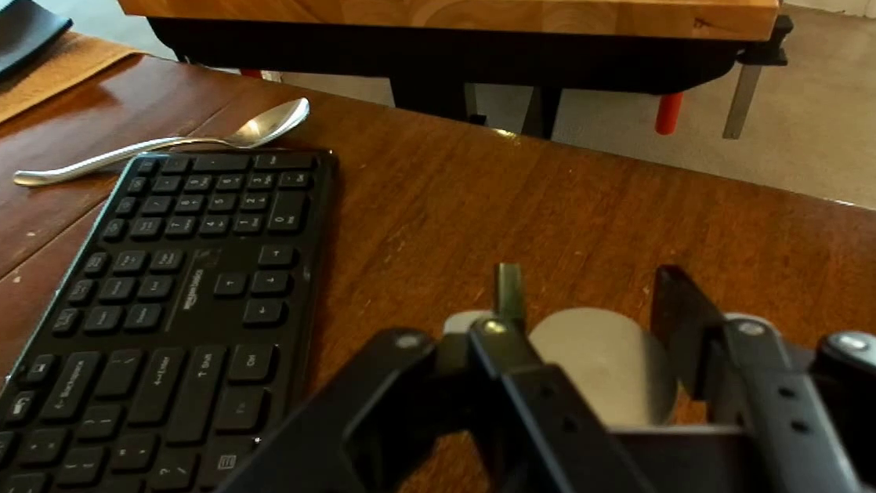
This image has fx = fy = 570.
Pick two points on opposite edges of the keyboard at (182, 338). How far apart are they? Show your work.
True size ≈ 13.8 cm
Edges: (43, 317), (307, 357)
Size in pixels = √((307 − 43)² + (357 − 317)²) = 267 px
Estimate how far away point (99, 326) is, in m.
0.278
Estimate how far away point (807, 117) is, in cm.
161.8
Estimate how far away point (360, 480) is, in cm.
9.2
